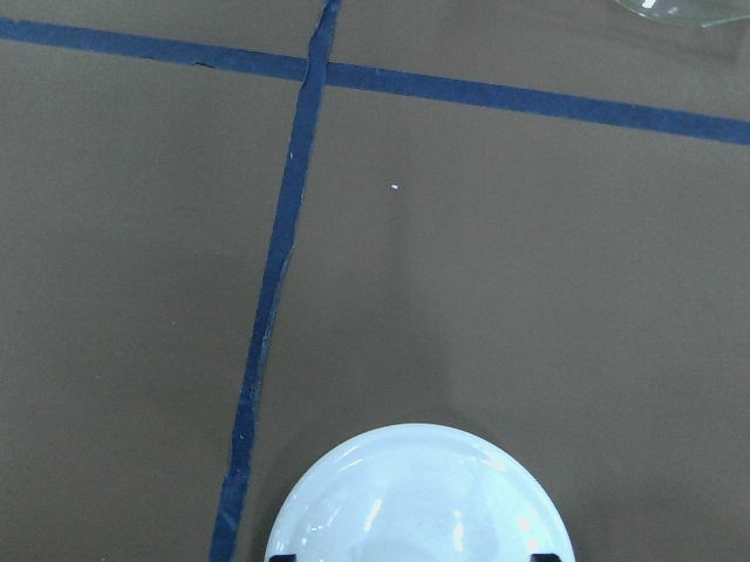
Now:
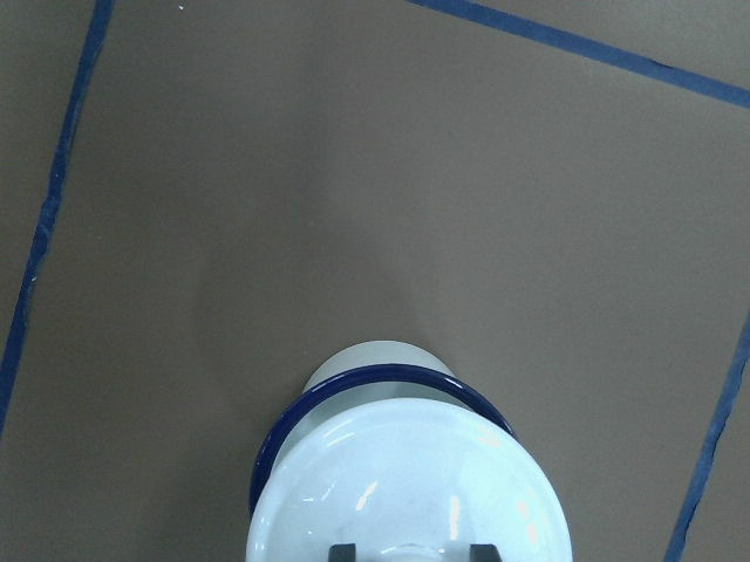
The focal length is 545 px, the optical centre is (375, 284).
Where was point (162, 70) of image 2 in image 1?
[378, 274]
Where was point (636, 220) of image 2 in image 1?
out of view
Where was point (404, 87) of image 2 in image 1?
[722, 255]
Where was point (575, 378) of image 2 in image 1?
out of view
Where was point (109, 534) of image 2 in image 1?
out of view
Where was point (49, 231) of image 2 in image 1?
[235, 521]
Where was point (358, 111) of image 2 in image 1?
[661, 297]
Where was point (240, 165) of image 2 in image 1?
[504, 394]
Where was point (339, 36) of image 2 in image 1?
[617, 198]
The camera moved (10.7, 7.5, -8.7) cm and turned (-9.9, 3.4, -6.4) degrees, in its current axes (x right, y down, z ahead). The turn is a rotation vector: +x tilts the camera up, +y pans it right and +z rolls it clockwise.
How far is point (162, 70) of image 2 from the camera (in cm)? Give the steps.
In image 1: (378, 274)
Lens distortion: small
Without the rotation = (378, 274) rotated by (9.9, -3.4, 6.4) degrees = (352, 177)
Shift in x = 352 - 162 = 190 px
Pixels from centre = 352 - 375 = -23 px
Depth = (focal length * move right - pixels from centre * move ahead) / shift = (545 * 10.7 - (-23) * (-8.7)) / 190 = (5831.5 - 200.1) / 190 = 5631.4 / 190 = 29.6 cm
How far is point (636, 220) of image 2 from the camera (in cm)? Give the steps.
In image 1: out of view, so can't triangulate
Estimated depth: about 30.4 cm
